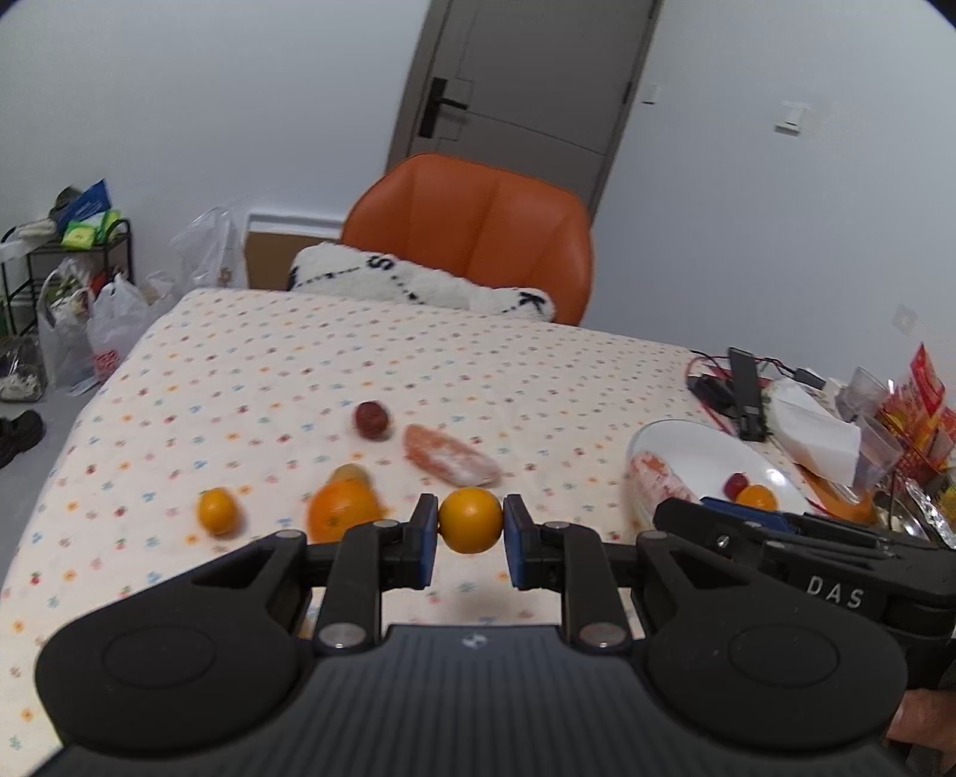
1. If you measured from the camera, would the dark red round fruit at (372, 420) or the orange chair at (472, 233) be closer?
dark red round fruit
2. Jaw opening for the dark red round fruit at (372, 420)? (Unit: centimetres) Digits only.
2.6
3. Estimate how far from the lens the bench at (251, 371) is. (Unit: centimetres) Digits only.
33.6
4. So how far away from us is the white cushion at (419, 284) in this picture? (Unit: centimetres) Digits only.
75.1
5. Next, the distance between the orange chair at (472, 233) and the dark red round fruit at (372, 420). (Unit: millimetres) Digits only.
633
